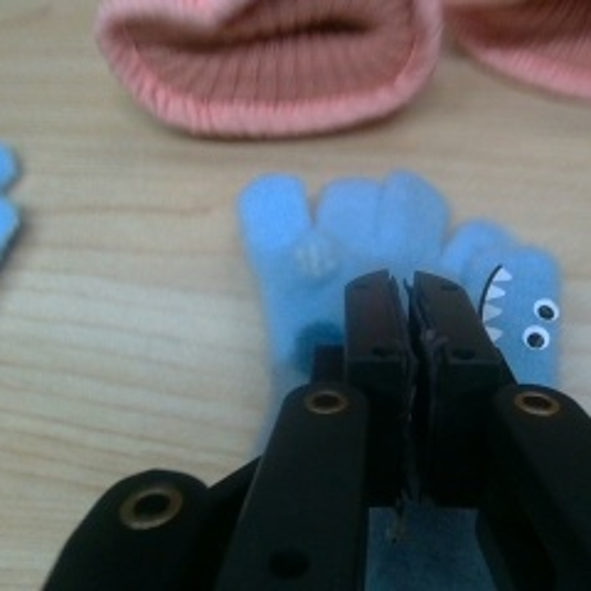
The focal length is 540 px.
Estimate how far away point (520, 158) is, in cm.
16.6
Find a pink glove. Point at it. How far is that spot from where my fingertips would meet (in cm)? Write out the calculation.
Where the fingertips would meet: pixel (388, 336), depth ≈ 11.2 cm
Pink glove: pixel (247, 67), depth ≈ 15.8 cm
Forward = object depth - fingertip depth = 15.8 - 11.2 = 4.6 cm
Right of the fingertips ≈ -3.8 cm
Down from the fingertips ≈ -7.6 cm
Distance = sqrt(forward^2 + right^2 + down^2) = sqrt(4.6^2 + (-3.8)^2 + (-7.6)^2) = 9.7 cm
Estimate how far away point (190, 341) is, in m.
0.141
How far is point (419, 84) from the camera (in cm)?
15.8
